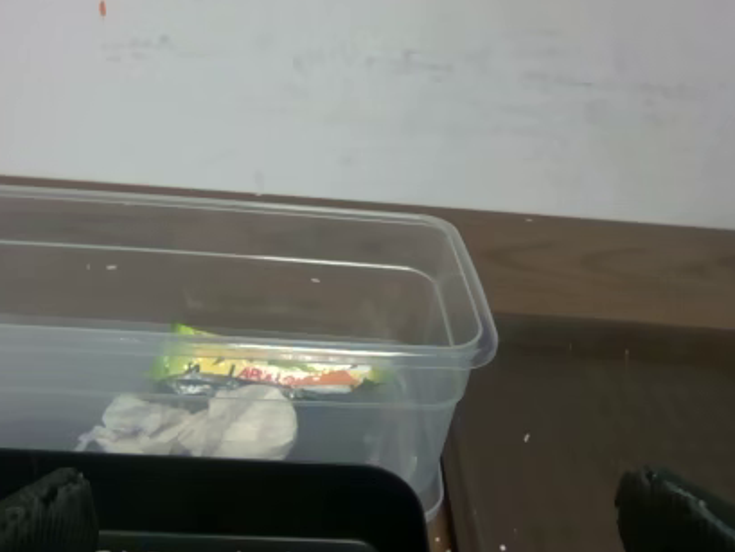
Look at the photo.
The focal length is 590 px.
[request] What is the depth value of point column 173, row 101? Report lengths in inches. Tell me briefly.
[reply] Looking through the camera, point column 173, row 101 is about 22.0 inches away.
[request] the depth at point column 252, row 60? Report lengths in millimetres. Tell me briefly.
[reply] The distance from the camera to point column 252, row 60 is 544 millimetres.
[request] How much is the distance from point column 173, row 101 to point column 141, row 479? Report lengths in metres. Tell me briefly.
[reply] Measured in 3D, the distance from point column 173, row 101 to point column 141, row 479 is 0.410 metres.
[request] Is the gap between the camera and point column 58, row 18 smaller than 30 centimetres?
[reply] nope
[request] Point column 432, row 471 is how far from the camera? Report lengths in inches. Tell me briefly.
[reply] Relative to the camera, point column 432, row 471 sits at a depth of 11.1 inches.
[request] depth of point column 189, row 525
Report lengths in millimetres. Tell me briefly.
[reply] Relative to the camera, point column 189, row 525 sits at a depth of 259 millimetres.
